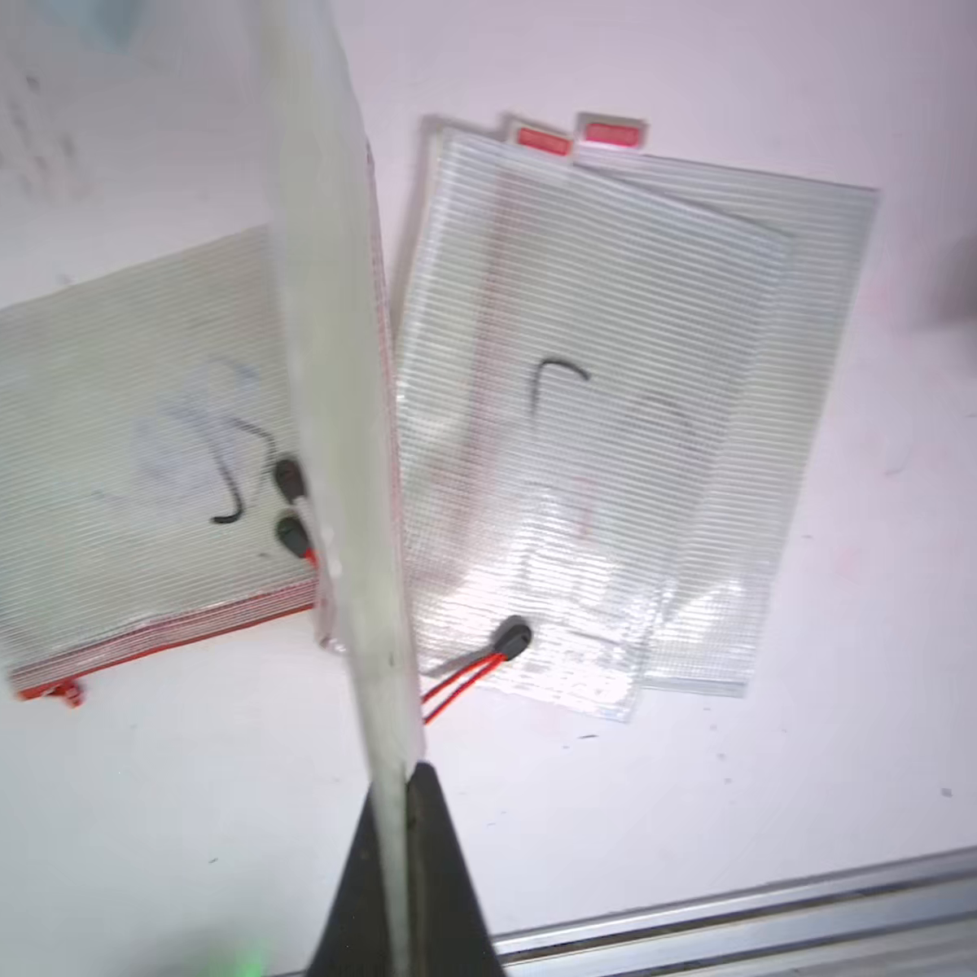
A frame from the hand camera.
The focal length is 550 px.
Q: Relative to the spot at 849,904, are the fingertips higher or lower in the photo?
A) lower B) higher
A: B
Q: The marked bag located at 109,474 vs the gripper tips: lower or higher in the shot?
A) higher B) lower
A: A
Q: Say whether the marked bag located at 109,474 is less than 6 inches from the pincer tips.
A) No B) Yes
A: A
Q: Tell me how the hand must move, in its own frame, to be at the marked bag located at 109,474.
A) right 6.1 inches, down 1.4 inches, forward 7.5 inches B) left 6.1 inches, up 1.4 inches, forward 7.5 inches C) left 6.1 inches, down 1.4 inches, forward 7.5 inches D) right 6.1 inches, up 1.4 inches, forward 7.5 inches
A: C
